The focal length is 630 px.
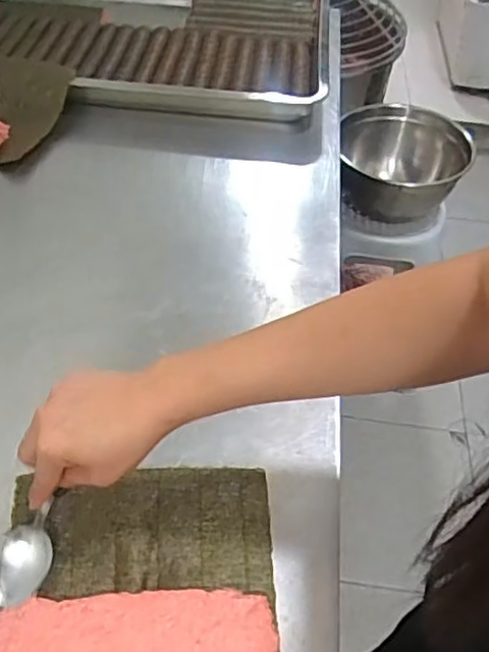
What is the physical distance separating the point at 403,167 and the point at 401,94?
1117 millimetres

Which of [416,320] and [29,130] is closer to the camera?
[416,320]

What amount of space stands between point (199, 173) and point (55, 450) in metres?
0.486

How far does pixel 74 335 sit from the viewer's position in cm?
61.6

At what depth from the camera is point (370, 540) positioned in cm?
131.7

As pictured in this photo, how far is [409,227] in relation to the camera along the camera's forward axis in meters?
1.296

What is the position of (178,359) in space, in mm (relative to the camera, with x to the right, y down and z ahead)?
(-44, 22, 416)

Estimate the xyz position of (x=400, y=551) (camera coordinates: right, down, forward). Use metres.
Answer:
(0.314, 0.455, 1.292)

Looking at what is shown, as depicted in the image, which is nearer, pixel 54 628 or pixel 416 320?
pixel 416 320

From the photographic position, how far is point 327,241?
0.727 meters

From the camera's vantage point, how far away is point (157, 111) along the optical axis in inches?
34.53

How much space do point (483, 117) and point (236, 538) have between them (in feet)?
6.982

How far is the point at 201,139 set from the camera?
2.765ft

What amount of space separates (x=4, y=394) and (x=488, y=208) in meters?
1.837

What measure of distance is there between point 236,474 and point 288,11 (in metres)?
0.826

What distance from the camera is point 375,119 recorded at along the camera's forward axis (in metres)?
1.354

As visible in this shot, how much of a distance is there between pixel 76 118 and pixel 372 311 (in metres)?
0.635

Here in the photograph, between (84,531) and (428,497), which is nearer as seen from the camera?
(84,531)

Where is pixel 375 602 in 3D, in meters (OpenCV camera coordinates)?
(0.250, 0.530, 1.224)

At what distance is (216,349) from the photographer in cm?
41.4

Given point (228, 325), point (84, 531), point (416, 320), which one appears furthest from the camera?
point (228, 325)

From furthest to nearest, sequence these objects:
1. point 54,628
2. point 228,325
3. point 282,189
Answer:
point 282,189, point 228,325, point 54,628

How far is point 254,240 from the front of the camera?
0.725 meters
